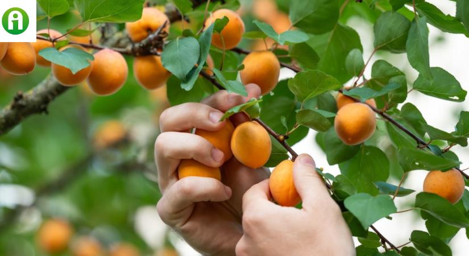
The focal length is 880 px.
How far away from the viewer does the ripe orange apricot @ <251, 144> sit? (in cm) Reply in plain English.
Looking through the camera, the ripe orange apricot @ <251, 144> is about 83.0cm away.
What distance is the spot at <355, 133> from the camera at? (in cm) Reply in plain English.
The depth at the spot at <355, 133> is 87.9cm.
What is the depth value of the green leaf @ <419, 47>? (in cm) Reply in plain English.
Seen from the camera, the green leaf @ <419, 47> lies at a depth of 85.1cm.
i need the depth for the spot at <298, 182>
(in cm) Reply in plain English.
The estimated depth of the spot at <298, 182> from the camera is 80.3cm.
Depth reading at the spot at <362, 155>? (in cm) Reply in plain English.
Looking through the camera, the spot at <362, 155> is about 99.2cm away.
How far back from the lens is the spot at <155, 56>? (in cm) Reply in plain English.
The camera sees the spot at <155, 56> at a depth of 96.2cm.
